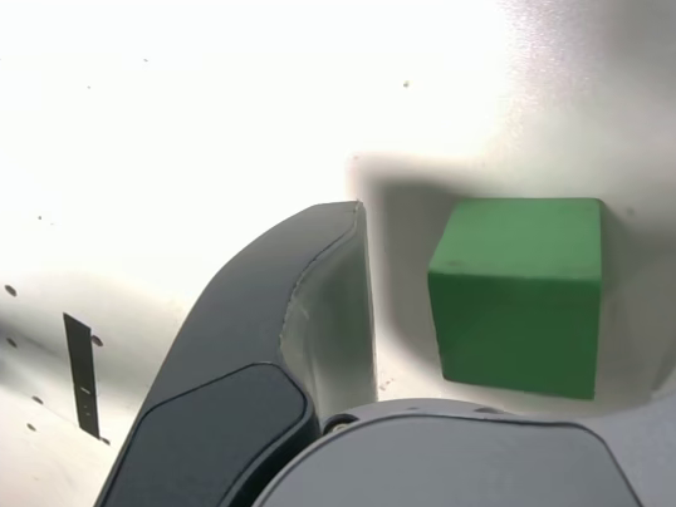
In this picture, how far from the camera is the green cube at (x=519, y=291)? Use centimetres. A rough figure will do. Just the number.
Answer:
12
How far is pixel (x=395, y=97) from me, looking through this camera? Use centimetres. A rough figure will do. Just the number.
Answer:
14
Is pixel (x=220, y=370) less than 3 centimeters away from where the picture was taken? (yes/no)
Answer:
no
What's the distance to pixel (x=42, y=63) from the camera position? Use centimetres. A rough figure will do. Just the number.
Answer:
19
